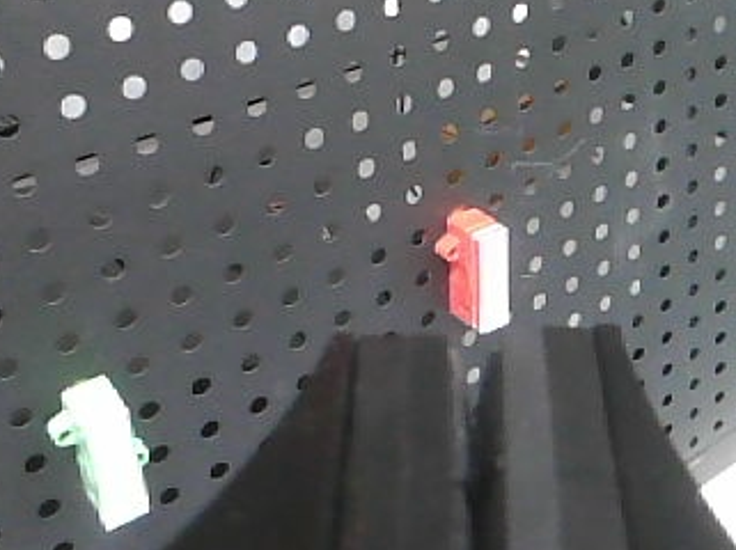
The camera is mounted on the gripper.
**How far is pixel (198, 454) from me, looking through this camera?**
34.7 centimeters.

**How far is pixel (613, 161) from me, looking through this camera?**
39.2 centimeters.

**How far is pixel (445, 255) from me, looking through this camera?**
35.9 centimeters.

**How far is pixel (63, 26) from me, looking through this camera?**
27.3 centimeters.

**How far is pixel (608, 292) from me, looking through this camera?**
41.9 centimeters.

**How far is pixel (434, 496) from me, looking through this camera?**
8.9 centimeters.

